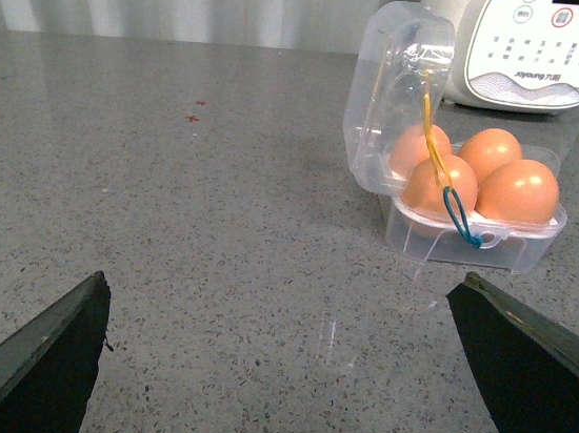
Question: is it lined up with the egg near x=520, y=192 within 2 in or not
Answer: No

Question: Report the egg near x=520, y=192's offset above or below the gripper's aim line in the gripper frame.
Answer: Down: 1.7 in

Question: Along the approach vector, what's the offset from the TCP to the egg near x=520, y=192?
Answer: About 4.9 in

